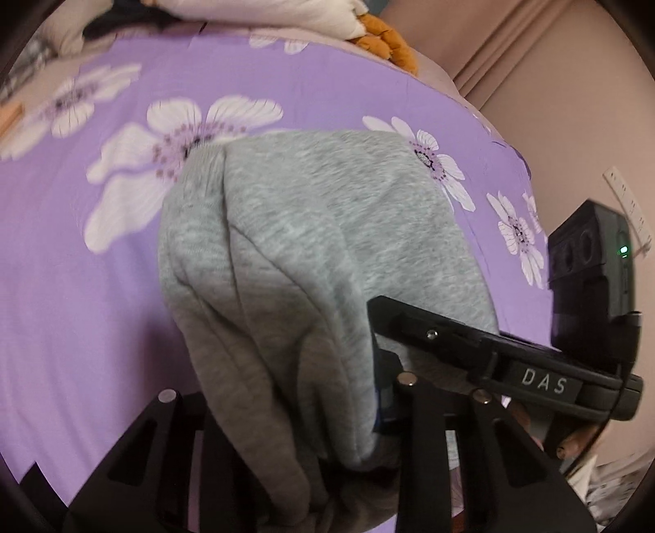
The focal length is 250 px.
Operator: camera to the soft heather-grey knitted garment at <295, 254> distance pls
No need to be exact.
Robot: 72 millimeters.
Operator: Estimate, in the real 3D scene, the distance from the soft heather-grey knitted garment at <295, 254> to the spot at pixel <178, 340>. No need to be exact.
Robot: 103 millimeters.
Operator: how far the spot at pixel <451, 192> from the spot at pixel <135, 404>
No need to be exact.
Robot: 445 millimeters.
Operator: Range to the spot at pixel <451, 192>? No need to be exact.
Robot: 355 millimeters.
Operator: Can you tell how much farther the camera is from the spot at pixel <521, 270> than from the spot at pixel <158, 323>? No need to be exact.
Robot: 238 millimeters.
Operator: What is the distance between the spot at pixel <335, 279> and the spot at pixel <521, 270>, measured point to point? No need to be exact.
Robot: 451 millimeters.
